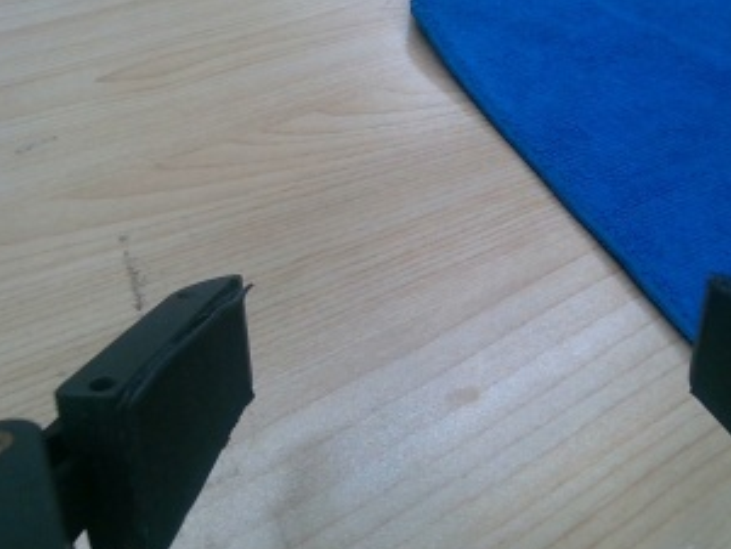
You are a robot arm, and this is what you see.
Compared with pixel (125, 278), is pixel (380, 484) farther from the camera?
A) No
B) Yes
A)

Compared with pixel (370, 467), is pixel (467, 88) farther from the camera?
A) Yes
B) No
A)

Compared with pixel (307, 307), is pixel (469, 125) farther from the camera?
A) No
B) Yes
B)

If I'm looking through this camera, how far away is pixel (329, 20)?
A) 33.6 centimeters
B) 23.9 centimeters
B)

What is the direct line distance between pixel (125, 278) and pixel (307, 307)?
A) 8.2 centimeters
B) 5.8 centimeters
B)

